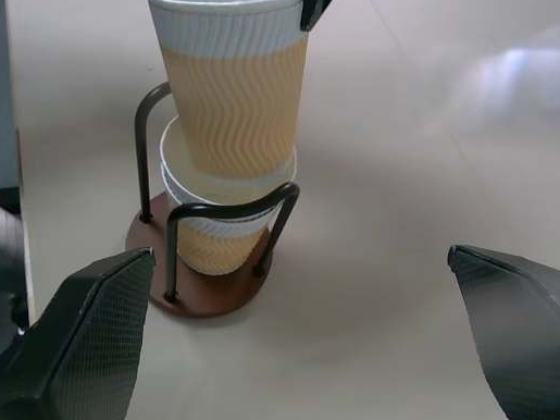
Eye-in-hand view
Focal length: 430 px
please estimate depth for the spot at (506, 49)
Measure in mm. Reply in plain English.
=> The distance between the lens and the spot at (506, 49) is 565mm.
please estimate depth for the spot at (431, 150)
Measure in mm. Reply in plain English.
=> The distance between the lens and the spot at (431, 150) is 435mm.
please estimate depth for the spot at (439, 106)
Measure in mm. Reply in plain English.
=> The distance between the lens and the spot at (439, 106) is 473mm.
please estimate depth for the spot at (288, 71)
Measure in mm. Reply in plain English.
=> The distance between the lens and the spot at (288, 71) is 182mm.
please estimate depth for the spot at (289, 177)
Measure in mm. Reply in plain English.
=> The distance between the lens and the spot at (289, 177) is 234mm.
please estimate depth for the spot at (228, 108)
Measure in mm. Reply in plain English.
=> The distance between the lens and the spot at (228, 108) is 184mm.
